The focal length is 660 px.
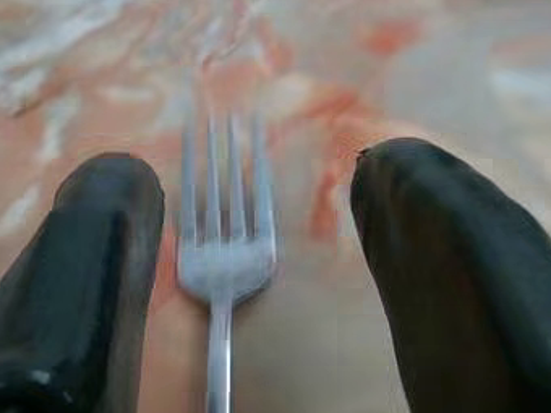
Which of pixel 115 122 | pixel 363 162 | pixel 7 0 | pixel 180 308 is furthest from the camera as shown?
pixel 7 0

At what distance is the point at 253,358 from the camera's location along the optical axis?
0.13 m

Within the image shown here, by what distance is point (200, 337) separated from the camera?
0.14 metres

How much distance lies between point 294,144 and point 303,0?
97 millimetres

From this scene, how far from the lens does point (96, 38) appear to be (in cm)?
25.4

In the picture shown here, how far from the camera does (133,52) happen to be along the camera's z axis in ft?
0.80

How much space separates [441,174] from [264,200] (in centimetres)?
8.7

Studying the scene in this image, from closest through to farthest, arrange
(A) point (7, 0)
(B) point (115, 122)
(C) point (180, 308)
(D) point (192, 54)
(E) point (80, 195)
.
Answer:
(E) point (80, 195)
(C) point (180, 308)
(B) point (115, 122)
(D) point (192, 54)
(A) point (7, 0)

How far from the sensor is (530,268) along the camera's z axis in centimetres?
6.9

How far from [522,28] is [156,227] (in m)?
0.17

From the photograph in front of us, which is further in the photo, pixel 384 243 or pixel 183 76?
pixel 183 76

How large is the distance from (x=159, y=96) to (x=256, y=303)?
98mm

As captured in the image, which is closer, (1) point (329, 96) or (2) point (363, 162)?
(2) point (363, 162)

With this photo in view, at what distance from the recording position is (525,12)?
9.65 inches

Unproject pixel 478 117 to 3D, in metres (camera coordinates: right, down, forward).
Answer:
(0.057, -0.025, 0.197)

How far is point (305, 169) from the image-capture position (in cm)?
18.2

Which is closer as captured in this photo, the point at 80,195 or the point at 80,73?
the point at 80,195

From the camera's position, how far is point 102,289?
64 millimetres

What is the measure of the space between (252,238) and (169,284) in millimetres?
23

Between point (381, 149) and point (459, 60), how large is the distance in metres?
0.13

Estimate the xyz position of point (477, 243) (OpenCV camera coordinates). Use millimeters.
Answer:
(21, 4, 73)

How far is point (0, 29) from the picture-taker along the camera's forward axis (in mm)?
267

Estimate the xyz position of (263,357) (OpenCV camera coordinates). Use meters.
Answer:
(-0.003, 0.031, 0.135)
